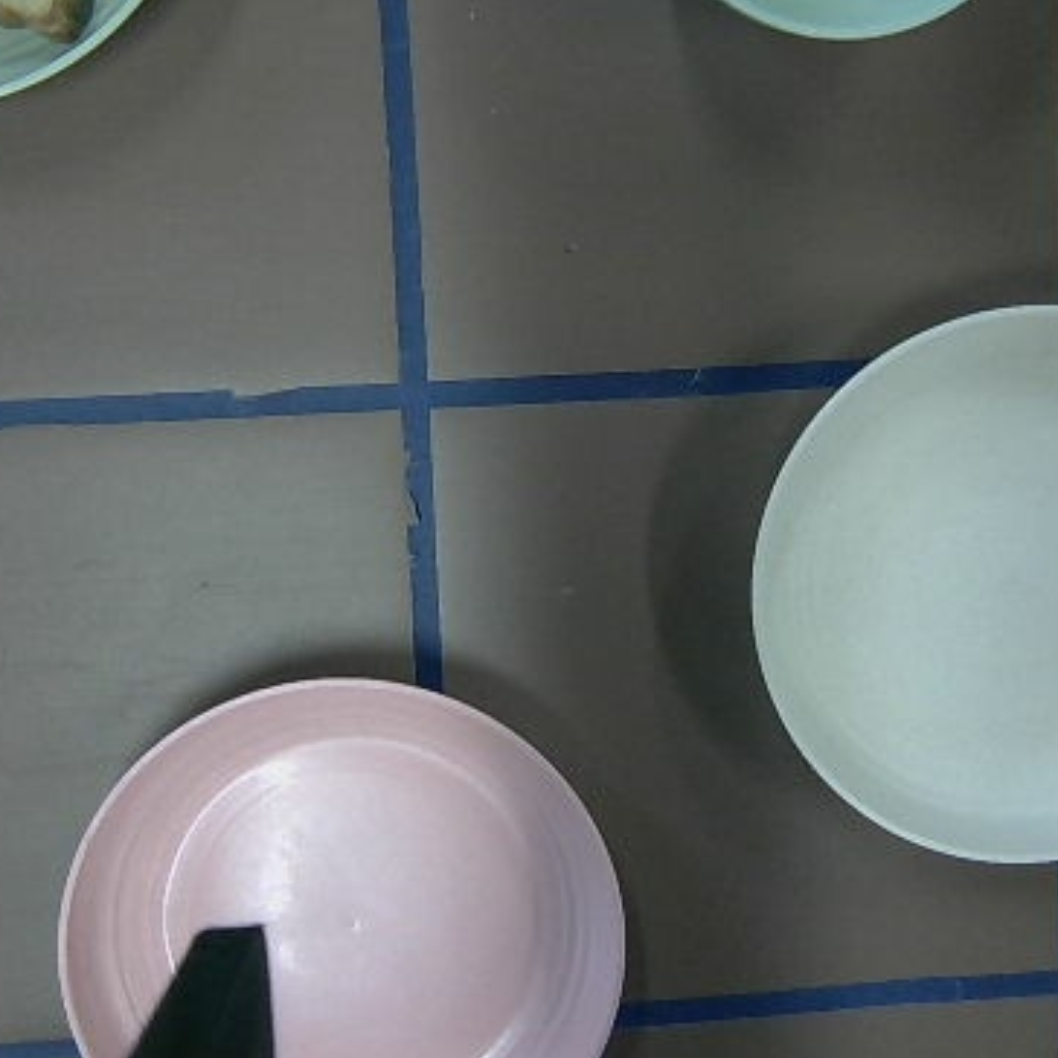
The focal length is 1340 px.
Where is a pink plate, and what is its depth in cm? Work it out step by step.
Position in the image: (422, 867)
Edge pixels: (62, 919), (620, 919)
Size in pixels = 620 - 62 = 558 px
True size ≈ 20.6 cm
Depth = focal length * true size / size in pixels = 1340 * 20.6 / 558 = 49.5 cm
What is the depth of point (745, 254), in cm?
48.9
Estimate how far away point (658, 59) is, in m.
0.480
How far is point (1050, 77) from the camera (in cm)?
48.7
